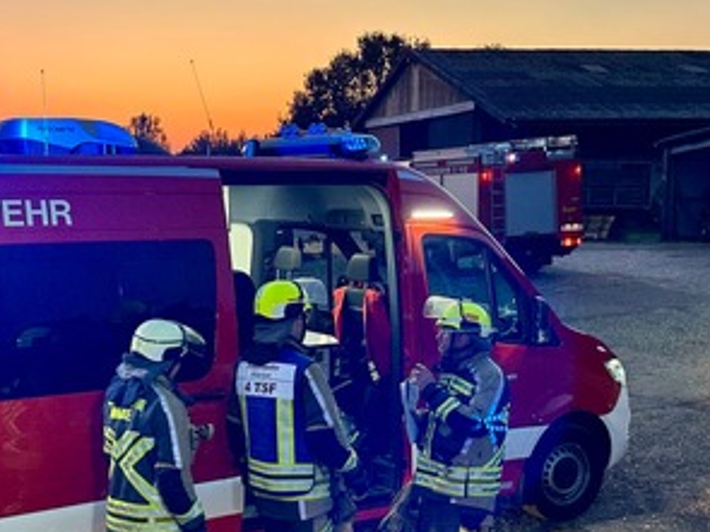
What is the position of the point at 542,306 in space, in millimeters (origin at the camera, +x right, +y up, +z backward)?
(1243, -279, -6696)

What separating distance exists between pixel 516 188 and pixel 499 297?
56.6ft

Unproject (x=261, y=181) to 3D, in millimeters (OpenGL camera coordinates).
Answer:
(-551, 490, -5485)

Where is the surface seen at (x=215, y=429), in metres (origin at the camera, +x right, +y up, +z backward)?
(-0.75, -0.88, -5.04)

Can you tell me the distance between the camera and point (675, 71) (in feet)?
136

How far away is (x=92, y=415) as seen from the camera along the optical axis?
4.59m

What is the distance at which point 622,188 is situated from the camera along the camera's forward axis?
35.3 m

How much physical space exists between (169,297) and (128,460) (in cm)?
98

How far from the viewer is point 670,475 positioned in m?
8.42

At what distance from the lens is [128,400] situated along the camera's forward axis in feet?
14.1

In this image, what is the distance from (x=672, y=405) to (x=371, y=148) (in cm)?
630

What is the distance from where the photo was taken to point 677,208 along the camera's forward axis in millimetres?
33467

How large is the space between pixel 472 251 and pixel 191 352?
2282mm

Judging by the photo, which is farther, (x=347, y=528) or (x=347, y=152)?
(x=347, y=152)

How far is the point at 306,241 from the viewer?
291 inches

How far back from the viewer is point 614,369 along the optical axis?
7.22 m

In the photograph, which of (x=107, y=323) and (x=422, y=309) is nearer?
(x=107, y=323)

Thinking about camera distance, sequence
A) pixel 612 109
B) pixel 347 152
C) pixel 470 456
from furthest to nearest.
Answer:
1. pixel 612 109
2. pixel 347 152
3. pixel 470 456

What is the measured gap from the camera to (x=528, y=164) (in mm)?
23534

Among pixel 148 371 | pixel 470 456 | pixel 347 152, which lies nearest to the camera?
pixel 148 371

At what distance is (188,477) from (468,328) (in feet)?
5.64

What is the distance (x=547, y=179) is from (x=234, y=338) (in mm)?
19351

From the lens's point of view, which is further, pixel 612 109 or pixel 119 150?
pixel 612 109
